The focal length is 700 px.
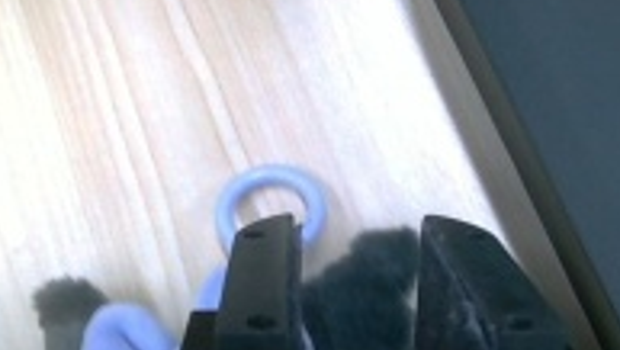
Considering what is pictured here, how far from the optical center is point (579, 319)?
15.7cm

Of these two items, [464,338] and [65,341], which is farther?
[65,341]

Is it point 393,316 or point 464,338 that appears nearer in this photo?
point 464,338

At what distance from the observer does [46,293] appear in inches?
7.15

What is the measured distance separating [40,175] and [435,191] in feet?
0.350

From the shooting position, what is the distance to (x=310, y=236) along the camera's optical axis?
0.173 metres

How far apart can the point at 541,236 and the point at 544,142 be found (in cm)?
2.3

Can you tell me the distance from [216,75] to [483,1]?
7.1 centimetres

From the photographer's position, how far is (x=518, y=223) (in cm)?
16.6

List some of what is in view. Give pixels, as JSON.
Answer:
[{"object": "pale blue ring", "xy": [268, 191]}]

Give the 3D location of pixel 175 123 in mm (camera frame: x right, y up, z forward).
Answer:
(-36, 13, 188)

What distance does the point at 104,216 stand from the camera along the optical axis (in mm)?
185

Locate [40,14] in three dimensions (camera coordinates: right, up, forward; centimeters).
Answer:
(-7.8, 4.6, 20.4)

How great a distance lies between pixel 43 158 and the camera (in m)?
0.192

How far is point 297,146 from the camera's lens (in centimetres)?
18.0

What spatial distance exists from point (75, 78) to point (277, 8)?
0.197 feet

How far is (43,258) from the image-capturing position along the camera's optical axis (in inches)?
7.26

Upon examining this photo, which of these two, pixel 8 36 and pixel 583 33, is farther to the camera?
pixel 8 36
